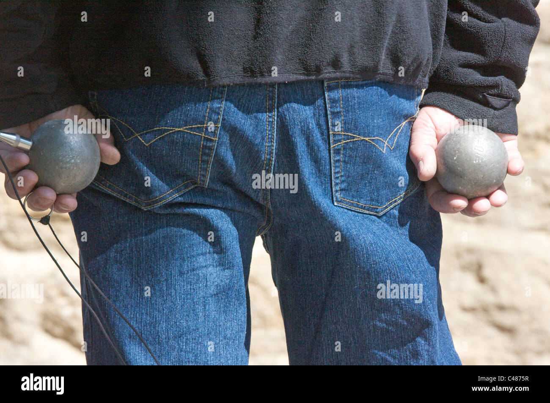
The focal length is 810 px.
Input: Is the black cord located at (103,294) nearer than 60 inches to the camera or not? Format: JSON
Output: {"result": true}
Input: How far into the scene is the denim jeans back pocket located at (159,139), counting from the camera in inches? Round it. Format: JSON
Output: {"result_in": 32}
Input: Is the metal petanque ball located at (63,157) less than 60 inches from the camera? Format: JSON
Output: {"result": true}
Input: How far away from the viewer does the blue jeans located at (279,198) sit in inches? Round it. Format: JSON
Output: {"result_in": 32}
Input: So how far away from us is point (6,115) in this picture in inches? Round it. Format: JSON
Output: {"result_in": 31}
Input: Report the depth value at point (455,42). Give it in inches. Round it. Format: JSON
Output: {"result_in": 35}
